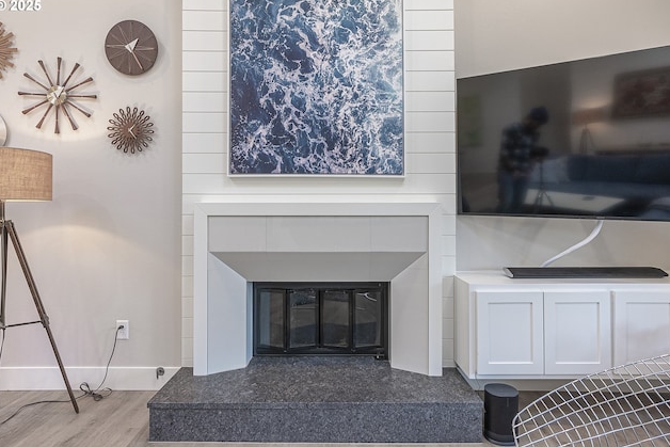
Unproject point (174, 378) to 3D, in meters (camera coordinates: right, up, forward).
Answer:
(-0.88, -0.85, 2.26)

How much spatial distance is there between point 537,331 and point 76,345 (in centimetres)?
269

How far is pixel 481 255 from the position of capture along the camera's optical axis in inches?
101

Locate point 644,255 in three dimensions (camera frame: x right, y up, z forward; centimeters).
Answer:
(189, -20, 251)

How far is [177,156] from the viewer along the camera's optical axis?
2536mm

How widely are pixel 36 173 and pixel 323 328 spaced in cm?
179

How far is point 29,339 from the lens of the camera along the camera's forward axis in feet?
8.31

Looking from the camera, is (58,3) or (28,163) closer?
(28,163)

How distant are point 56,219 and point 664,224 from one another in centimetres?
373

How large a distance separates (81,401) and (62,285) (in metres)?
0.70

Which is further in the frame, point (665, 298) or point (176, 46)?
point (176, 46)

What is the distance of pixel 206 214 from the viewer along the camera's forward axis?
7.57 ft

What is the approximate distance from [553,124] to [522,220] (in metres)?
0.61

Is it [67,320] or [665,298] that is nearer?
[665,298]

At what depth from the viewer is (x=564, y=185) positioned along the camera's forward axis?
2.23 m

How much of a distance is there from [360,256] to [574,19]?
77.6 inches

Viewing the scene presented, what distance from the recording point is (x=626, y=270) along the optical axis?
229 centimetres

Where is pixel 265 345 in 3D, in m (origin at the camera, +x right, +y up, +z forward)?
(-0.44, -0.76, 2.57)

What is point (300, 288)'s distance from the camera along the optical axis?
2551 millimetres

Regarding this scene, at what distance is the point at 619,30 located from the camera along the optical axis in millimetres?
2519

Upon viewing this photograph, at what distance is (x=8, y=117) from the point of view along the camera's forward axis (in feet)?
8.27
